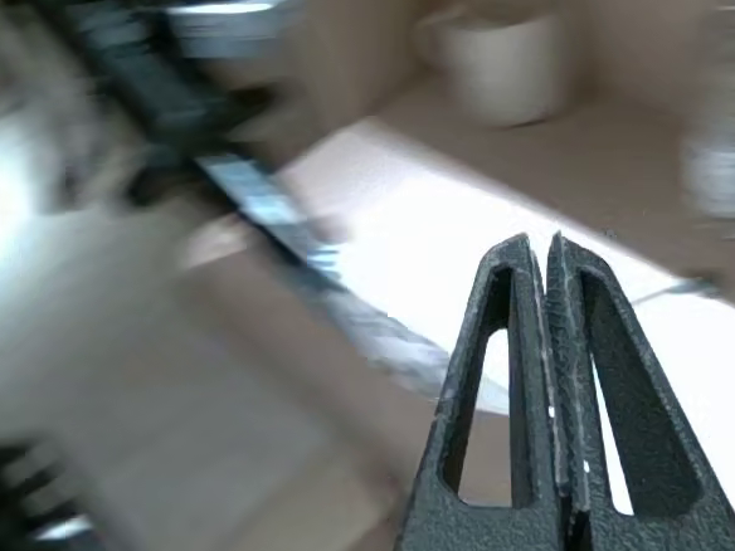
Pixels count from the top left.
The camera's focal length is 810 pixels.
Q: distance between the surface at (x=355, y=250) and the surface at (x=429, y=117)?
Options: 16.3 centimeters | 8.3 centimeters | 22.9 centimeters | 11.7 centimeters
Answer: 16.3 centimeters
Tell me the distance between the camera and the surface at (x=460, y=133).
Options: 70.6 centimeters | 103.0 centimeters
Answer: 70.6 centimeters
does the surface at (x=672, y=279) sit closer to the lens than the surface at (x=355, y=250) does
Options: No | Yes
Answer: Yes
I'm wondering how far the surface at (x=510, y=28) is from the surface at (x=480, y=63).
Options: 6.6 centimeters | 4.1 centimeters | 10.6 centimeters
Answer: 4.1 centimeters
Is the separation between the surface at (x=429, y=117) and the camera under 53 centimeters?
Options: Yes | No
Answer: No
